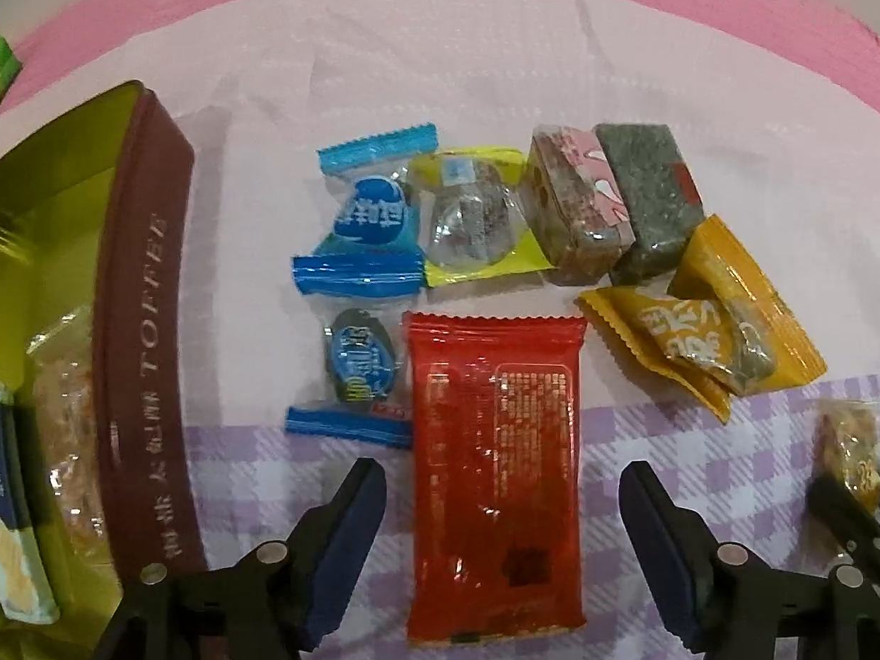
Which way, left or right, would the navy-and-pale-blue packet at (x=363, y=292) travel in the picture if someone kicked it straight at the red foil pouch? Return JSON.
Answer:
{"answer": "right"}
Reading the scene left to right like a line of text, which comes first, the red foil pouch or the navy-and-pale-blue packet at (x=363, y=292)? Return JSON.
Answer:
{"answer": "the navy-and-pale-blue packet"}
